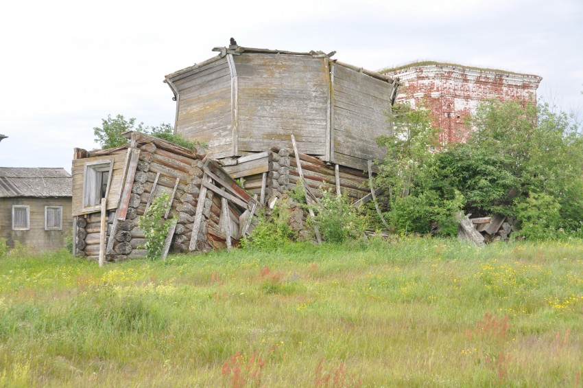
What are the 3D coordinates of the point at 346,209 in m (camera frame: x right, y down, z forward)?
(1.77, 0.48, 17.31)

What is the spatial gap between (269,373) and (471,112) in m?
28.5

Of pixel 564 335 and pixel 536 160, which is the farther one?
pixel 536 160

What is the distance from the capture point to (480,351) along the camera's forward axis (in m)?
6.00

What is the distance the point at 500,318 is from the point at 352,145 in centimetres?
1343

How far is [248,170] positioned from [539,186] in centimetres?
1071

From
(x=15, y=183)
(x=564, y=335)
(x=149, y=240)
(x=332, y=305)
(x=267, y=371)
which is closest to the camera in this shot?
(x=267, y=371)

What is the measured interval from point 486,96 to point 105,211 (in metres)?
24.2

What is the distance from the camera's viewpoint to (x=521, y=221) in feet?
65.5

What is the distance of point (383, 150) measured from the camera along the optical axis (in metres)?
21.9

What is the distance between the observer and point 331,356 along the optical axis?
5957 mm

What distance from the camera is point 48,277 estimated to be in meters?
11.9

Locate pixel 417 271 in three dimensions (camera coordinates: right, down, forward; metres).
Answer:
(2.64, 1.63, 11.34)

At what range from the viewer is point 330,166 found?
19766mm

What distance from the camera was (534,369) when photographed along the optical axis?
530 cm

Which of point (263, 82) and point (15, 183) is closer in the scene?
point (263, 82)

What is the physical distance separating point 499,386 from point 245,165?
14.4m

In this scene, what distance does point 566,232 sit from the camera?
1944 centimetres

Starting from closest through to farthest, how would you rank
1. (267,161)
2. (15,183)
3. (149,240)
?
1. (149,240)
2. (267,161)
3. (15,183)

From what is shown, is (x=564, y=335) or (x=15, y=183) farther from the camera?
(x=15, y=183)

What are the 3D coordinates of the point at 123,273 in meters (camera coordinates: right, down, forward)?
(-3.60, 1.71, 11.60)

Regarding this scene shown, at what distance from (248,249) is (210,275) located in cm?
425

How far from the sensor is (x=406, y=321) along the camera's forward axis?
7.55 metres
